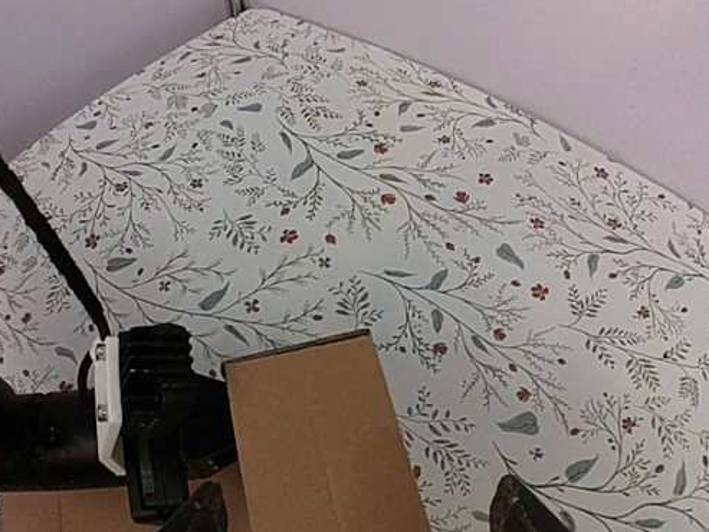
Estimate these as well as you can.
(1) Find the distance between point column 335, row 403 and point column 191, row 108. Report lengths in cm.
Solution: Roughly 50.8 centimeters.
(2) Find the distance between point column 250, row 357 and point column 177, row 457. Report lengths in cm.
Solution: Roughly 7.5 centimeters.
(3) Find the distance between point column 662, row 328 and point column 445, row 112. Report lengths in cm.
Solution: Roughly 34.6 centimeters.
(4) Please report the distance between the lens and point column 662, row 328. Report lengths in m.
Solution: Maybe 0.394 meters.
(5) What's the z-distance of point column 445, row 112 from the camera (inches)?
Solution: It's roughly 22.2 inches from the lens.
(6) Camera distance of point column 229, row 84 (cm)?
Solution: Roughly 60.3 centimeters from the viewpoint.
